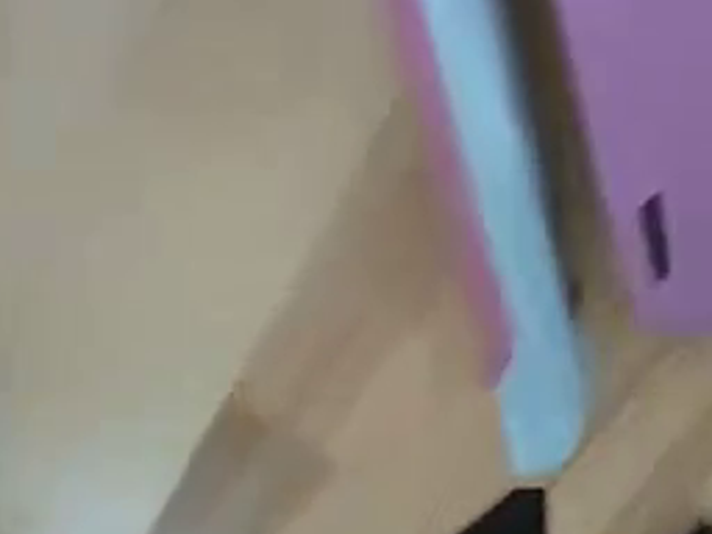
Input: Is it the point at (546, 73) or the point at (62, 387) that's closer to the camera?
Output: the point at (546, 73)
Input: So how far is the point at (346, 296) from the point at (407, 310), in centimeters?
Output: ~1.1 centimeters
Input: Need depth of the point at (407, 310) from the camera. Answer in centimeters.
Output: ~15.3 centimeters
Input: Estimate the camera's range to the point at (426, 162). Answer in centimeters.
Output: ~14.6 centimeters
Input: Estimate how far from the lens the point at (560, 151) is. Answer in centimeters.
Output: ~13.8 centimeters
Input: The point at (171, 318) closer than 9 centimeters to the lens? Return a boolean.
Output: false
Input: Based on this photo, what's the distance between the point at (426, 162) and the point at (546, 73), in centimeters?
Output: ~2.3 centimeters
